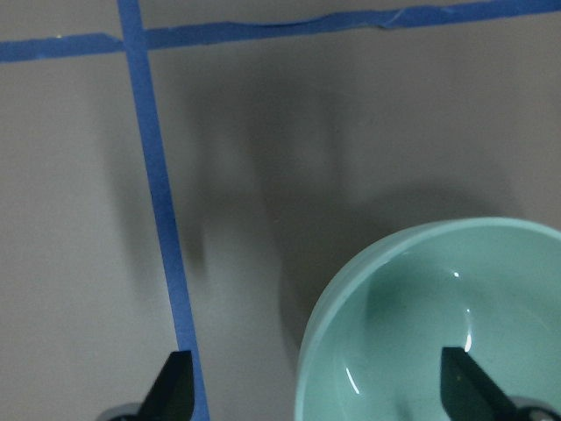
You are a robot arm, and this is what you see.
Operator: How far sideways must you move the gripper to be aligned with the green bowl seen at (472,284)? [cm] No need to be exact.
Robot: right: 9 centimetres
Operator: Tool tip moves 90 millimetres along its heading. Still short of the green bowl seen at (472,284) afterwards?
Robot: no
